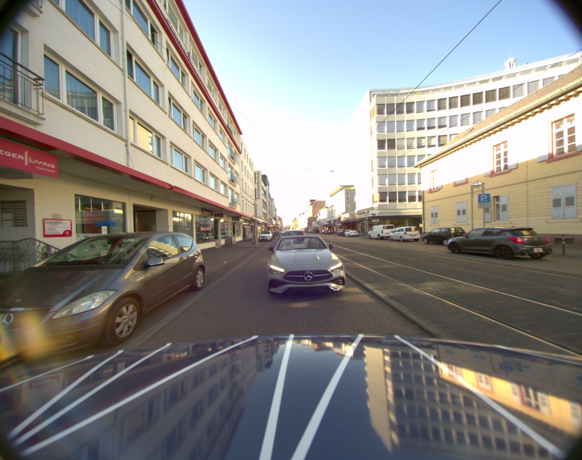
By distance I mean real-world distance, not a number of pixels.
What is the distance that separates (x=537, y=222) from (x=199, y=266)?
67.0ft

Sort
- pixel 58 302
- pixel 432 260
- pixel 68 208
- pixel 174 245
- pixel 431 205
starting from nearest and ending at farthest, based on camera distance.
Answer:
pixel 58 302
pixel 174 245
pixel 68 208
pixel 432 260
pixel 431 205

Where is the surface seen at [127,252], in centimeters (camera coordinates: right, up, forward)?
(-362, -44, 450)

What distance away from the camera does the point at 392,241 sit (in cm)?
2391

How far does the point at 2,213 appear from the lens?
5.19 m

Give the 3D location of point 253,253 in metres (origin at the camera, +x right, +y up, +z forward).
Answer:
(-2.95, -1.59, 15.52)

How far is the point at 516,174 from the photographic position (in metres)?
14.6

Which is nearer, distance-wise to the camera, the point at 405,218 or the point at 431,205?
the point at 431,205

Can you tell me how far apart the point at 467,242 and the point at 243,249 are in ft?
51.6

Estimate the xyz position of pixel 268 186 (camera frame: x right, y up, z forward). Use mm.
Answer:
(-8029, 15460, 69000)

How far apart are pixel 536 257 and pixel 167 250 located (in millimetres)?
12849

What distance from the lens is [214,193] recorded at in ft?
60.8

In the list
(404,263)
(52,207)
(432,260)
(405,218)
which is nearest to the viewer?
(52,207)

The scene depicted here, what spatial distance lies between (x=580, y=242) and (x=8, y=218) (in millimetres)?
24255

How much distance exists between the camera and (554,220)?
12615 mm

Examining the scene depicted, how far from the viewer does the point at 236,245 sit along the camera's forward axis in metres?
23.1

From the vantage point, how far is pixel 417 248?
51.5 feet

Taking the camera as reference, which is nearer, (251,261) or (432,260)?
(432,260)

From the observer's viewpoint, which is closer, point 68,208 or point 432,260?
point 68,208

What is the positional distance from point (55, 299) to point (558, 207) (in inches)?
854

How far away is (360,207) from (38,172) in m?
46.7

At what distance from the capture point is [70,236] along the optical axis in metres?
6.11

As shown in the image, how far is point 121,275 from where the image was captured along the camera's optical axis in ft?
10.2
